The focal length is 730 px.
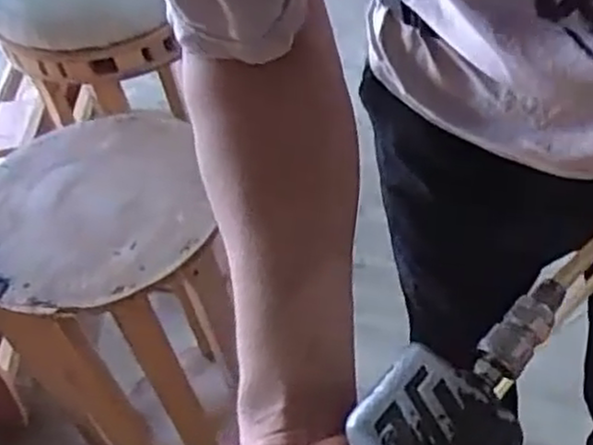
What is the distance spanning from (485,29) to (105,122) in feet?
2.285

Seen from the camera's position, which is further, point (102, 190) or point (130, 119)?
point (130, 119)

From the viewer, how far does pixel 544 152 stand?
50.8cm

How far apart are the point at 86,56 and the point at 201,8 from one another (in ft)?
2.562

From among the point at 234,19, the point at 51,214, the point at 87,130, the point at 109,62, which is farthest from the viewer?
the point at 109,62

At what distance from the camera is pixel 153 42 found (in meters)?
1.085

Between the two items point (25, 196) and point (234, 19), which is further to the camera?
point (25, 196)

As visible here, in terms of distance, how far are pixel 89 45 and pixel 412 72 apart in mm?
670

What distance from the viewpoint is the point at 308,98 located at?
1.258 feet

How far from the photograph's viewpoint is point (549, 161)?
0.514 m

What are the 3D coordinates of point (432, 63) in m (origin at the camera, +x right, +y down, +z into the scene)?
(0.101, -0.118, 0.531)

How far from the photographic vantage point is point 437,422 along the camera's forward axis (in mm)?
300

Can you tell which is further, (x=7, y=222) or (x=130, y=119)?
(x=130, y=119)

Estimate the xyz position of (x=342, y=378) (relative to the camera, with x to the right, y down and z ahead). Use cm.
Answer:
(2.4, 7.8, 36.4)

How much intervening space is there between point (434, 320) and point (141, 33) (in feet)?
2.068

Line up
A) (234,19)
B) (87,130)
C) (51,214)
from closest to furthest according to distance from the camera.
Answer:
(234,19), (51,214), (87,130)

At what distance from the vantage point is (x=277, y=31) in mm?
367

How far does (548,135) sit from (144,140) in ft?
1.898

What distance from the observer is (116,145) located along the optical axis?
94.3 cm

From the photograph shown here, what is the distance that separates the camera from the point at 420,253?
0.666 metres

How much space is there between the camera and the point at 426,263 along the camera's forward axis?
669mm

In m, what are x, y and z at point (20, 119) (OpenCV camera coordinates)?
(-0.496, -0.188, 1.388)

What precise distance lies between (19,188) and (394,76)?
21.71 inches
